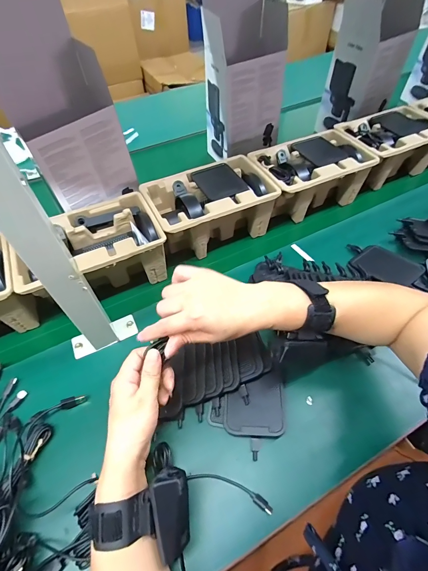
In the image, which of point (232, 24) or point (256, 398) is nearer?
point (256, 398)

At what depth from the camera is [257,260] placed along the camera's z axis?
547 millimetres

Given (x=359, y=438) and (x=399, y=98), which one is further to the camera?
(x=399, y=98)

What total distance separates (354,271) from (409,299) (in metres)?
0.180

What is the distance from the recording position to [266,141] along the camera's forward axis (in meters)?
0.743

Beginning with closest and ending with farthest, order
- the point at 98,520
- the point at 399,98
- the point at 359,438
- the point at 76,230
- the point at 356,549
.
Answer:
the point at 356,549, the point at 98,520, the point at 359,438, the point at 76,230, the point at 399,98

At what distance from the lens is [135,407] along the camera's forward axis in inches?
11.75

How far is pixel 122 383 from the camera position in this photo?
309 millimetres

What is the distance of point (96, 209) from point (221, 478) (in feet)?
1.495

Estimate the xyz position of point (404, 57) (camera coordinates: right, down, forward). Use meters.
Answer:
(0.464, -0.556, 0.712)

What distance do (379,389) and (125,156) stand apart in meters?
0.561

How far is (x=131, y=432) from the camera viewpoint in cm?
28.7

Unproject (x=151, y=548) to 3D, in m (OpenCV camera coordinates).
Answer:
(-0.058, 0.246, 0.273)

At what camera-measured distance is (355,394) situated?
0.413 meters

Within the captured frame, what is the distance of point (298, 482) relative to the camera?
1.139 feet

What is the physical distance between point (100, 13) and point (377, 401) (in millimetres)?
2069

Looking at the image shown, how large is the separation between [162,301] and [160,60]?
203.7 centimetres

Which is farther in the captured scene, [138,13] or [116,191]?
[138,13]

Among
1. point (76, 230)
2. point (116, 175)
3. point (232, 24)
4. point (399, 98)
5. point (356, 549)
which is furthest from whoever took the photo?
point (399, 98)

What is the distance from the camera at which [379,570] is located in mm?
205

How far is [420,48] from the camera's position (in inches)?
35.96

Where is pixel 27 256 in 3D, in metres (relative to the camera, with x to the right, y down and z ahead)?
(-0.184, -0.029, 0.288)

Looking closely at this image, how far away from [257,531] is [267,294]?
262 millimetres
